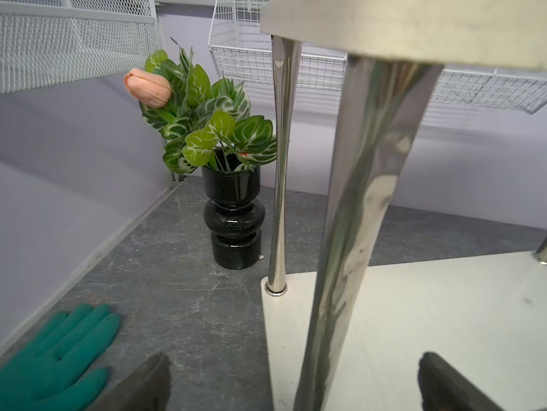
In the image, to point at the teal glove, up or down for the end effector?
Answer: down
Please report the distance between the fingertips and the plant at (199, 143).
Answer: ~214 millimeters
How far must I push the gripper forward so the fingertips line up with the teal glove?
Answer: ~101 millimeters
Measure the sideways offset of the teal glove from the jaws.
Answer: 273 millimeters to the left
